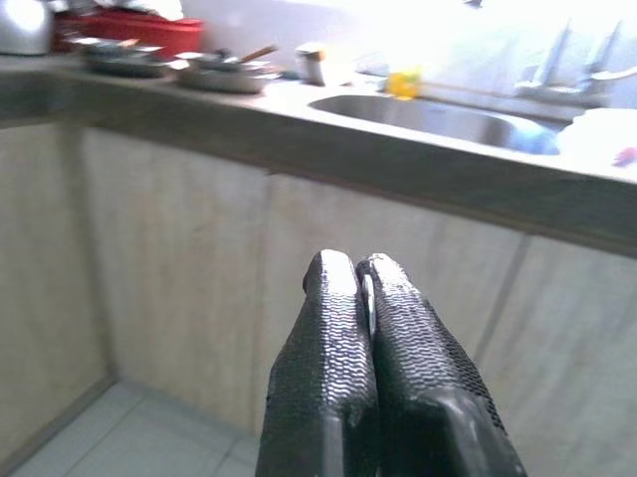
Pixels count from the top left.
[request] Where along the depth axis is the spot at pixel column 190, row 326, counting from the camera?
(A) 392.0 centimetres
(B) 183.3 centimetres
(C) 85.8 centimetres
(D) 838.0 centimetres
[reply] C
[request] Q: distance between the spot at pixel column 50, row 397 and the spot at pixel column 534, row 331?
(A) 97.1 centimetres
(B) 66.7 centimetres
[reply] A
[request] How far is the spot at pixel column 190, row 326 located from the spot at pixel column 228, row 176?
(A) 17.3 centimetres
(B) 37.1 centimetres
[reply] B
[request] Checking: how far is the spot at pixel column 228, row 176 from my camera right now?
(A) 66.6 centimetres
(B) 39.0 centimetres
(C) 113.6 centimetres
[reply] A
